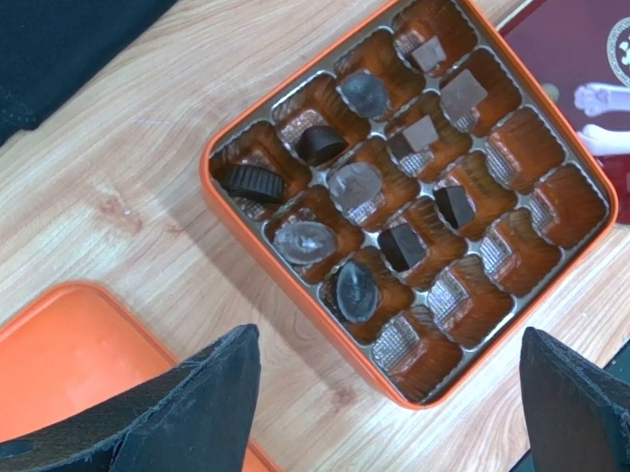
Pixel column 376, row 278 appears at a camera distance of 33.9 cm.
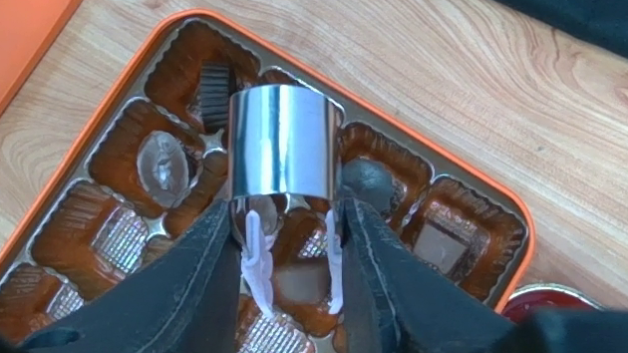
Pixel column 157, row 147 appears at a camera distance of 29.7 cm.
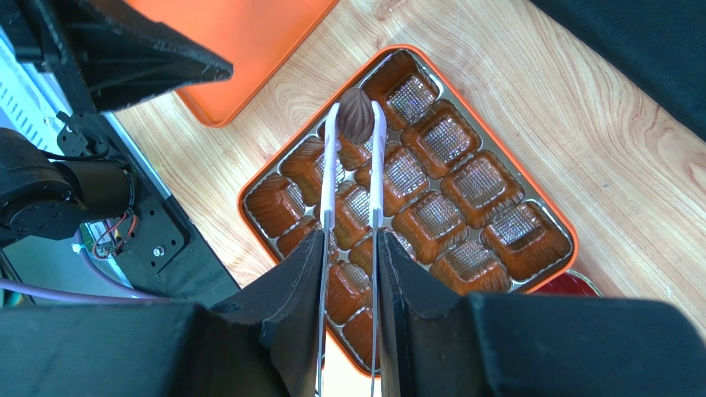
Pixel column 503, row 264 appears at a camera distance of 24.1 cm.
